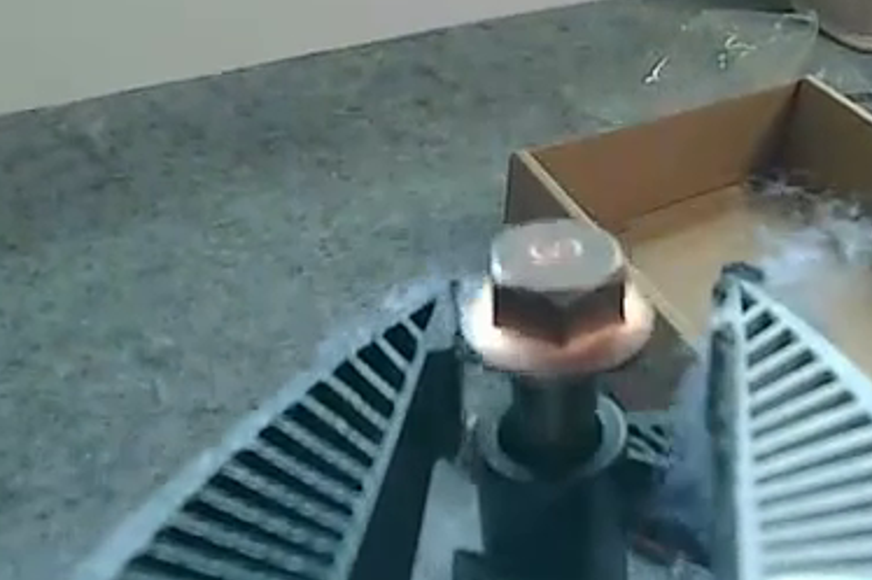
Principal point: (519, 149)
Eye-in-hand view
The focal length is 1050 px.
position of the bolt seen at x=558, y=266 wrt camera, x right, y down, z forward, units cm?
0.4, 1.3, 11.6
